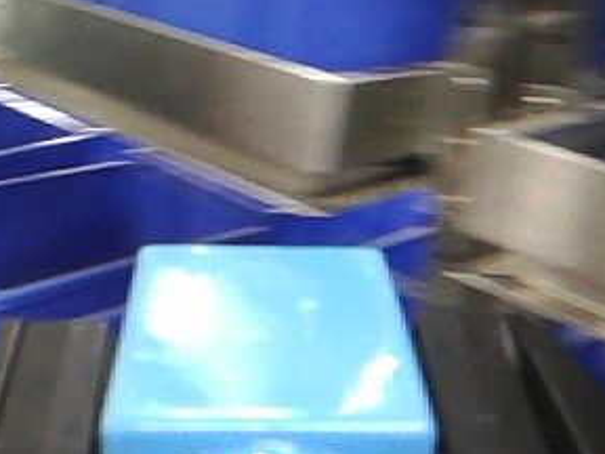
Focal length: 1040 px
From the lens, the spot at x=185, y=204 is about 164.9 cm away.
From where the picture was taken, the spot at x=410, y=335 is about 11.3 cm away.
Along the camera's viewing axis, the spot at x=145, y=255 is 12.4 cm out.
